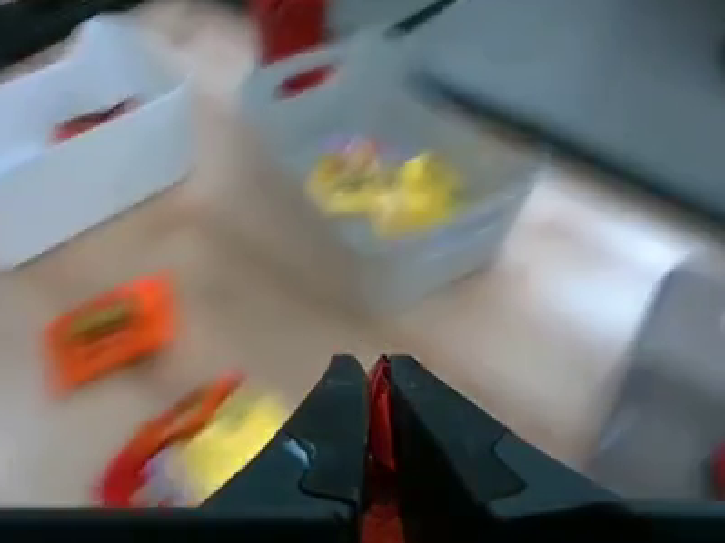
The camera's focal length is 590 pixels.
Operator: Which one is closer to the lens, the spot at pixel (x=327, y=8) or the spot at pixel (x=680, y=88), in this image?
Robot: the spot at pixel (x=327, y=8)
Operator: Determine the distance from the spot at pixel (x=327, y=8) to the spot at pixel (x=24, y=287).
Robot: 31.8 centimeters
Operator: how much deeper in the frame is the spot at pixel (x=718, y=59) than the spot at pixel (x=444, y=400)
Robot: 221.0 centimeters
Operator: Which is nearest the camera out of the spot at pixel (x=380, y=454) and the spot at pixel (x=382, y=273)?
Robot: the spot at pixel (x=380, y=454)
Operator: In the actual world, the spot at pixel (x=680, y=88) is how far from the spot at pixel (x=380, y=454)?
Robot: 244.8 centimeters
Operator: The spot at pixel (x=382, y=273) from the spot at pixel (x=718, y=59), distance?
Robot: 247.8 centimeters
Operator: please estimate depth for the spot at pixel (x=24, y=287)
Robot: 39.9 centimeters
